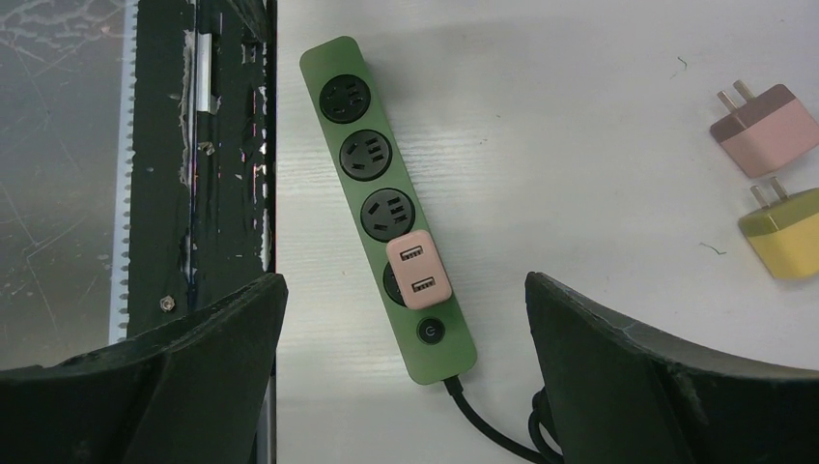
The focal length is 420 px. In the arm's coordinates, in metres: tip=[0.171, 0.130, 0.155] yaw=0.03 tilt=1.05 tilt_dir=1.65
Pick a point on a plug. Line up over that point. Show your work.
Plug: pixel (766, 134)
Going straight down, the gripper lands at: (417, 286)
Offset right in the picture ~ 0.217 m
Offset up in the picture ~ 0.096 m
Picture right, in the arm's axes = (cos(yaw), sin(yaw)) = (cos(0.03), sin(0.03)) = (1.000, 0.030)
Picture up, in the arm's axes = (-sin(yaw), cos(yaw)) = (-0.030, 1.000)
Move = offset right * picture right + offset up * picture up = 0.217 * (1.000, 0.030) + 0.096 * (-0.030, 1.000) = (0.214, 0.103) m
Goal = tip + move = (0.171, 0.130) + (0.214, 0.103) = (0.385, 0.233) m
Length of the move = sqrt(0.214**2 + 0.103**2) = 0.237 m
Lined up to begin with (within 0.02 m)? 0.237 >= 0.02, so no
